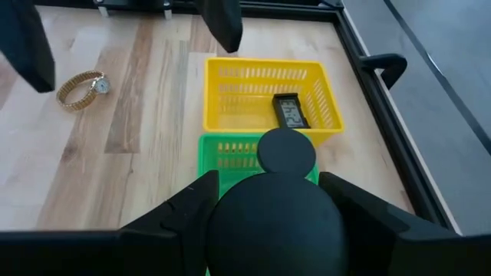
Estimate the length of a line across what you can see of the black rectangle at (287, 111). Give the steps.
True span ≈ 3.6 cm
Edge pixels: (276, 115), (301, 108)
Span in pixels = √((301 - 276)² + (115 - 108)²) = 26 px
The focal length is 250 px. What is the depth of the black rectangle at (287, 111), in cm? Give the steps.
Depth = focal length × true span / span in pixels = 250 × 3.6 / 26 = 34.6 cm
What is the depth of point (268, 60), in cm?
32.1
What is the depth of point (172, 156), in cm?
29.4
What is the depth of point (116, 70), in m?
0.359
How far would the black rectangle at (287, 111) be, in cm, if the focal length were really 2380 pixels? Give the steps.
Depth = focal length × true span / span in pixels = 2380 × 3.6 / 26 = 329.5 cm
